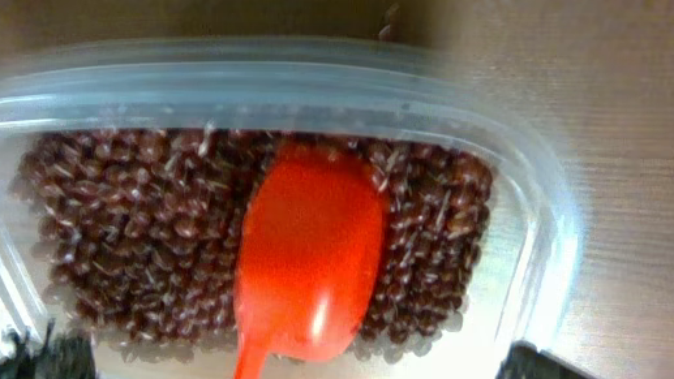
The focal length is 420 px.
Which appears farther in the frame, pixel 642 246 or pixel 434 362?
pixel 434 362

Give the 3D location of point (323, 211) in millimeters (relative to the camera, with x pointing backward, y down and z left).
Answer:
(-109, 6, 4)

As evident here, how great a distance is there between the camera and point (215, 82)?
0.271 feet

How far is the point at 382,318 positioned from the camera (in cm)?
14.3

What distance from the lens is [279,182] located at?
11.0 centimetres

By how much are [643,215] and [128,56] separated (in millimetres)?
206

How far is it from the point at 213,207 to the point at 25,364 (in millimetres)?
61

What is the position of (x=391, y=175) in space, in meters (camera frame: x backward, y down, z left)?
(-0.118, -0.004, -0.015)

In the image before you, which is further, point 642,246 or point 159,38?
point 642,246

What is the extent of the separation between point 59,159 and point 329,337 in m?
0.090

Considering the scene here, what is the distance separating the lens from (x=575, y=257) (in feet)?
0.602

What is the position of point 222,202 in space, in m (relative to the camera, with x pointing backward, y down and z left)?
(-0.120, 0.004, 0.033)

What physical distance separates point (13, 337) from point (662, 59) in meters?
0.226

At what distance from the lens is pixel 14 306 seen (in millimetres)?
120

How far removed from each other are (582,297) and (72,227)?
0.205m

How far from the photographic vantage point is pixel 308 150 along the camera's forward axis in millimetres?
113

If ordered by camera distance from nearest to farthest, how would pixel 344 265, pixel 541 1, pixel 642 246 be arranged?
pixel 344 265, pixel 541 1, pixel 642 246

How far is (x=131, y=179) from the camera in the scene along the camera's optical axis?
0.116 m

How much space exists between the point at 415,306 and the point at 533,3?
0.339ft

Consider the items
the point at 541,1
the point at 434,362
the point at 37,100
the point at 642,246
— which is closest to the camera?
the point at 37,100

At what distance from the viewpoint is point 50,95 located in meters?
0.084

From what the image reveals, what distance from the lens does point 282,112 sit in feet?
0.284

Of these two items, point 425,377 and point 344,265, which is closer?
point 344,265
